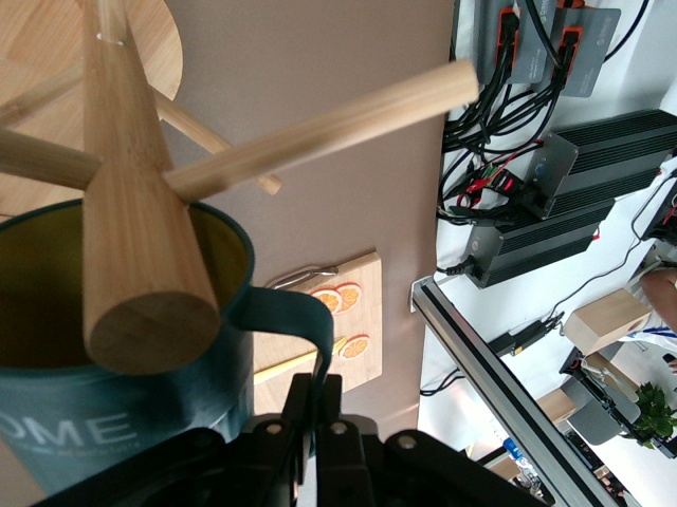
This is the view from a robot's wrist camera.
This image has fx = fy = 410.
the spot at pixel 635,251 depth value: 1.03 metres
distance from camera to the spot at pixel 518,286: 0.86 metres
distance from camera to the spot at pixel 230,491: 0.09 metres
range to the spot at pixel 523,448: 0.50 metres
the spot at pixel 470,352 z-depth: 0.57 metres
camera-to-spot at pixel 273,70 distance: 0.34 metres
